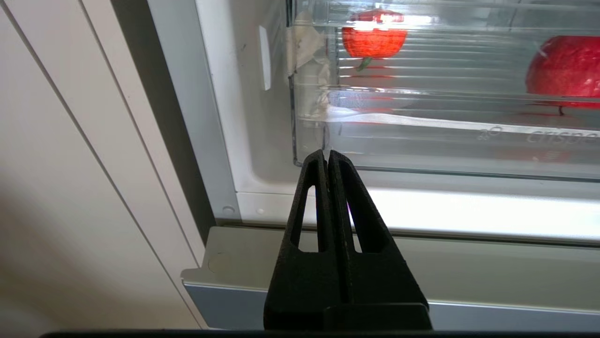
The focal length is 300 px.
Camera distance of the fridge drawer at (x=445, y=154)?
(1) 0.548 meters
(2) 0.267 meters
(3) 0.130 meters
2
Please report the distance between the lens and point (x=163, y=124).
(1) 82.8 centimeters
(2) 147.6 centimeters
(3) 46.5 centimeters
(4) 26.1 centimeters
4
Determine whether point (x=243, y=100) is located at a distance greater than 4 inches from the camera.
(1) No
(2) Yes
2
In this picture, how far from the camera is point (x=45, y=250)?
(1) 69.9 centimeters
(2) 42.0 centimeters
2
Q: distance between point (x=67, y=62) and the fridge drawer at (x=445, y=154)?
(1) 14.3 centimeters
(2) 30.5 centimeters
2
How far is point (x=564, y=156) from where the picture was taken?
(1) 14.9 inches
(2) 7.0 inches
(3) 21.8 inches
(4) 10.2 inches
4
